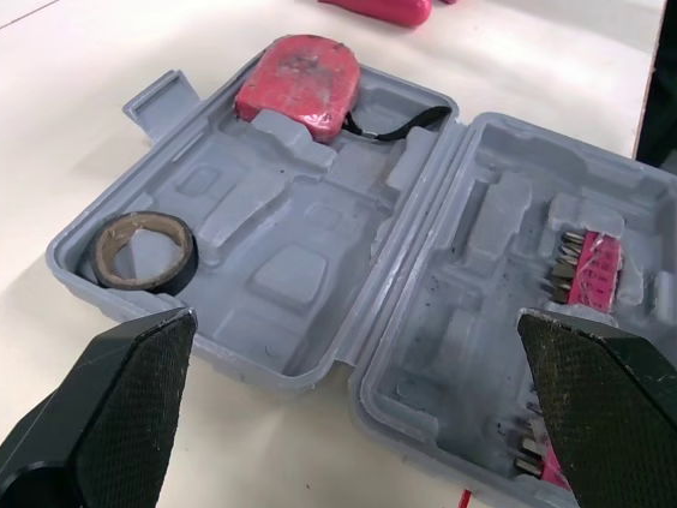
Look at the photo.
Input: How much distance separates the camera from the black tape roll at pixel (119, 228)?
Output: 20.5 centimeters
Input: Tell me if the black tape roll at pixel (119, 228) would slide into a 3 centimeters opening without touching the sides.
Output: no
